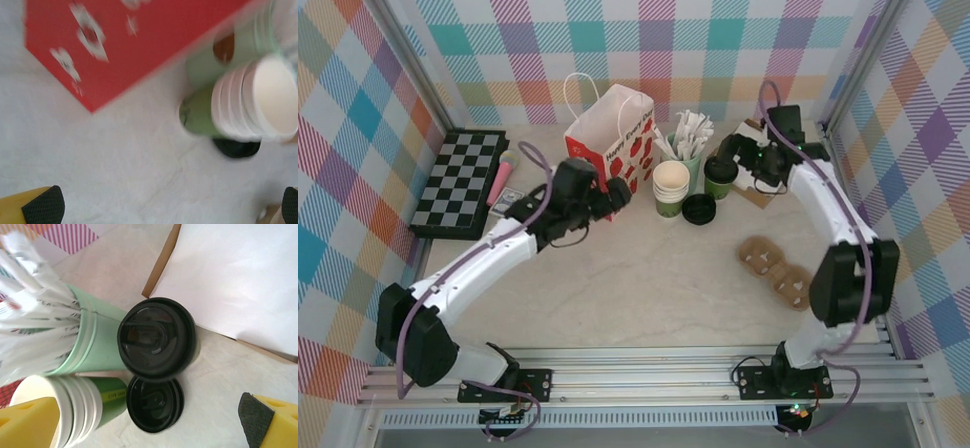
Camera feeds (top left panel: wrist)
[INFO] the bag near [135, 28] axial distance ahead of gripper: 3 in.
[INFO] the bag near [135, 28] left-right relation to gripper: Left.
